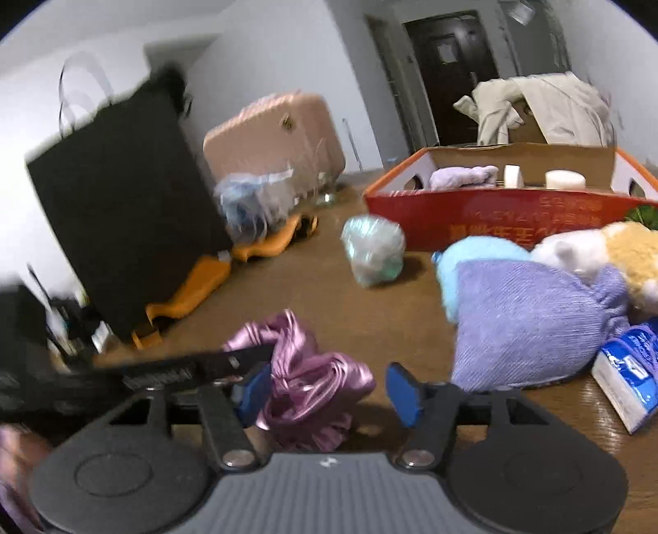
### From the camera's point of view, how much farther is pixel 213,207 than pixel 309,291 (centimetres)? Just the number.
13.4

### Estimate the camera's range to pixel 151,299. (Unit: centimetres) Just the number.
40.9

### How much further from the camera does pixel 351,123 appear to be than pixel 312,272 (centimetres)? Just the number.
218.5

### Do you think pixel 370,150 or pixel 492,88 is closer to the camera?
pixel 492,88

